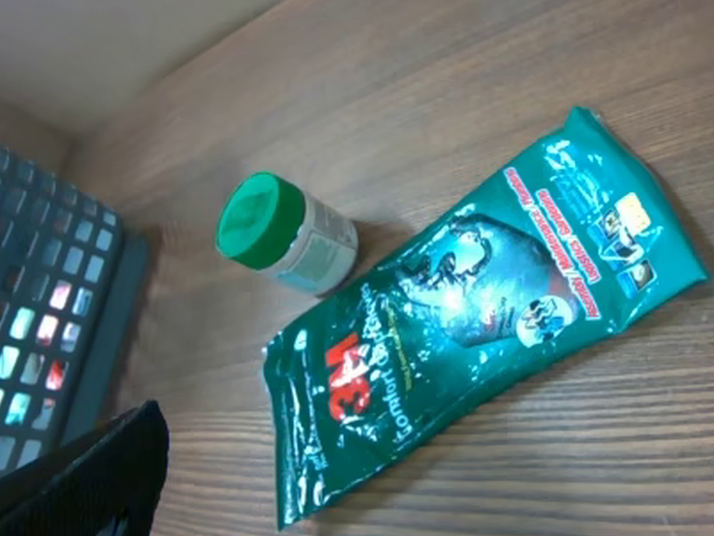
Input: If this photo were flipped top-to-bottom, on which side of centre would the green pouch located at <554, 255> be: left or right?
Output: right
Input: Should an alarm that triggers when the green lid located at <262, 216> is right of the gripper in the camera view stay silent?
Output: yes
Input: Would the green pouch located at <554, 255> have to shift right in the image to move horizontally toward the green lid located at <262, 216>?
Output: no
